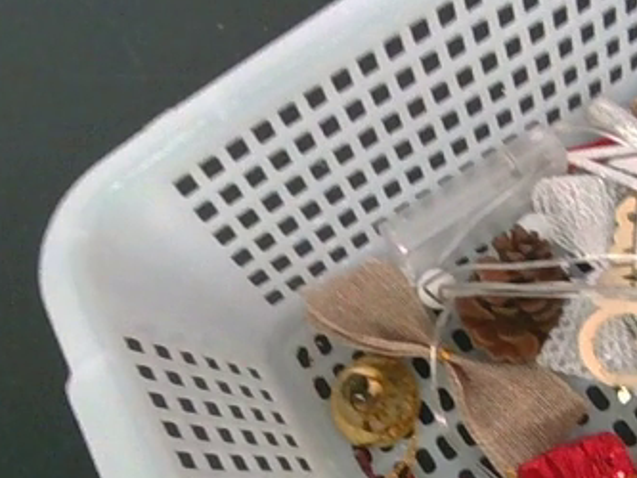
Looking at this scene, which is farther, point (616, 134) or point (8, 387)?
point (8, 387)

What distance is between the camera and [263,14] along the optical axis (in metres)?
0.400

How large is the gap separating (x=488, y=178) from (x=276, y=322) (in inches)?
4.04

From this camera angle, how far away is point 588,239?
0.283 meters

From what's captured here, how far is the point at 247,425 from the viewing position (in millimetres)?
257

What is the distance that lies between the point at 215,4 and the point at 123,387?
259 mm

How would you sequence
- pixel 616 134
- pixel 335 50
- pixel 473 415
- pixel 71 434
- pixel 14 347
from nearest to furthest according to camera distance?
pixel 335 50
pixel 473 415
pixel 616 134
pixel 71 434
pixel 14 347

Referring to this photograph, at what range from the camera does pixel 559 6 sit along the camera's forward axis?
0.904ft

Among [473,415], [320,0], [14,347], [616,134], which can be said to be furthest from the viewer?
[320,0]

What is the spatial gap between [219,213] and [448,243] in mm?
87

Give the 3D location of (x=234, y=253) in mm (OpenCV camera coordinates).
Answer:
(-31, 6, 280)

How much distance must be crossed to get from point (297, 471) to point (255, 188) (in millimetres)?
101

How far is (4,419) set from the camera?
13.27 inches

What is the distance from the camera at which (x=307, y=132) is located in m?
0.265

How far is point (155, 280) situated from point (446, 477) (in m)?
0.127

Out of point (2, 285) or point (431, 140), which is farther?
point (2, 285)

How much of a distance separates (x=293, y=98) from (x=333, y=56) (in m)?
0.019

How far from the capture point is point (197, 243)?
0.881 ft

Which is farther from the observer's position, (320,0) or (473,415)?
(320,0)

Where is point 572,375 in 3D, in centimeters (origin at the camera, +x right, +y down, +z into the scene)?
(9.6, 5.1, 27.3)

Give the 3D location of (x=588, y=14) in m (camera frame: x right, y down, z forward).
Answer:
(0.102, -0.084, 0.284)

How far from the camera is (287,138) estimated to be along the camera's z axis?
0.261 meters

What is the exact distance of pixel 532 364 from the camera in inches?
10.57
